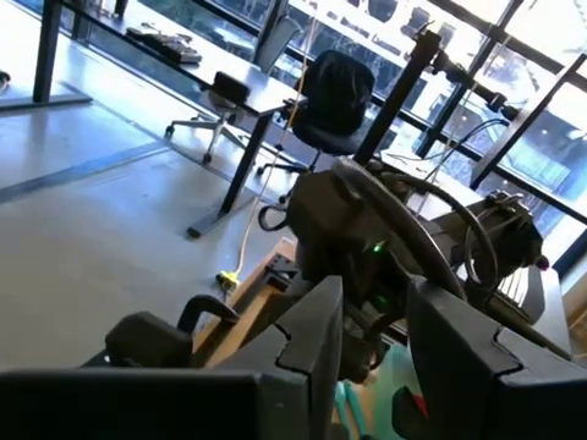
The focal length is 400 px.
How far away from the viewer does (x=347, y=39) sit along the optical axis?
10.558 ft

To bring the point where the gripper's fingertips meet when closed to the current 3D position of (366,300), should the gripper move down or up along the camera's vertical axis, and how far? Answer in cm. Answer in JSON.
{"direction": "down", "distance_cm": 3.1}

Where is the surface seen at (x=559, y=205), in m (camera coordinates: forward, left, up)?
(3.135, -2.268, 0.121)

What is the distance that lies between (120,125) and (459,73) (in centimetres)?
252.7

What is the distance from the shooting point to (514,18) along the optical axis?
2794 mm

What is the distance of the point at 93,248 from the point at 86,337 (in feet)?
1.653

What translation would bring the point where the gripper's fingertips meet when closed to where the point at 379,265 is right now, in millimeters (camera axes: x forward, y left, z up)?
(125, -30, -7)

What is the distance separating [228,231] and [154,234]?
0.423 metres

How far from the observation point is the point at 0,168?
6.839ft

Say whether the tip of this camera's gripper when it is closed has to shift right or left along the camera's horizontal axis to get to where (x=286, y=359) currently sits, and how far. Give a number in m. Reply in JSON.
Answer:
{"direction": "left", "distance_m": 0.023}

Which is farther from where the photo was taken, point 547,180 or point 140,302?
point 547,180

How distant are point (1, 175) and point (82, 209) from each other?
0.387m

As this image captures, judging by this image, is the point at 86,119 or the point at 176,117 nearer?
the point at 86,119

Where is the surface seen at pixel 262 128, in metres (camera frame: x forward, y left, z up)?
(2.170, 0.161, 0.490)

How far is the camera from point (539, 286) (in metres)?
1.139

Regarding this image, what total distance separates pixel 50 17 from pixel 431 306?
2.977 metres

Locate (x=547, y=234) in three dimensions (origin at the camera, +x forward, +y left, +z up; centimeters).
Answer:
(328.2, -225.7, -12.5)

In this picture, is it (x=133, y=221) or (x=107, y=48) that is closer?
(x=133, y=221)

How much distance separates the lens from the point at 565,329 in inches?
39.70

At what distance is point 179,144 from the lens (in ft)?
10.077

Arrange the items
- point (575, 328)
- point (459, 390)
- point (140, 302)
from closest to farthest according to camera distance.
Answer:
point (459, 390) → point (140, 302) → point (575, 328)

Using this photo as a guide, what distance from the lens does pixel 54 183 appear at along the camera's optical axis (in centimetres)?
214.5

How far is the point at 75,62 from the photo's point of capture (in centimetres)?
346.2

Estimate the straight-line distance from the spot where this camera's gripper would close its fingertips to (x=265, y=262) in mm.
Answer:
704

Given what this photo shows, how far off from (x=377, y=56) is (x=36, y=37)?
282.0cm

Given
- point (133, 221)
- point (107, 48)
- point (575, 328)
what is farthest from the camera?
point (107, 48)

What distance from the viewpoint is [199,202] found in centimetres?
253.8
